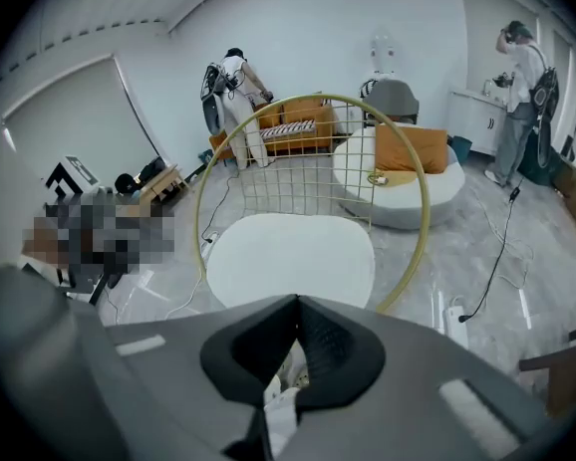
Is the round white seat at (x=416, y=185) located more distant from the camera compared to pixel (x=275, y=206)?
No
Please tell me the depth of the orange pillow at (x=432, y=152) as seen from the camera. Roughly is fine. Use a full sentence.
The z-distance from the camera to the orange pillow at (x=432, y=152) is 67 centimetres.
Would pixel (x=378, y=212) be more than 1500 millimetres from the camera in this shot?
No
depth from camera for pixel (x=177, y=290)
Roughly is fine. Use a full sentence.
In camera coordinates, pixel (x=177, y=290) has a depth of 94 centimetres.
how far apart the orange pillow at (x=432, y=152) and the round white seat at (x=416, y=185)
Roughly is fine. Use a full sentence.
Taking depth into account, the orange pillow at (x=432, y=152) and the round white seat at (x=416, y=185) are 31 centimetres apart.
